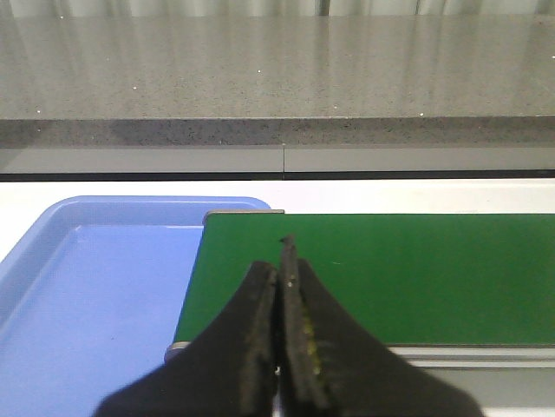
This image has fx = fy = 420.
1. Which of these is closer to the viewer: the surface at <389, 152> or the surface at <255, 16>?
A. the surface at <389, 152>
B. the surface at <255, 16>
A. the surface at <389, 152>
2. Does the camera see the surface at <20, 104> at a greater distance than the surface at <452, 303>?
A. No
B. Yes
B. Yes
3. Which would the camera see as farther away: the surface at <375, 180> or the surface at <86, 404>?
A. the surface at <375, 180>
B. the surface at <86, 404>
A. the surface at <375, 180>
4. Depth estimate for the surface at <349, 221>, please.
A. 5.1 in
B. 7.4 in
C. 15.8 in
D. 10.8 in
C. 15.8 in
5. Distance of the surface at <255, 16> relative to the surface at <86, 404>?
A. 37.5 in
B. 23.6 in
A. 37.5 in
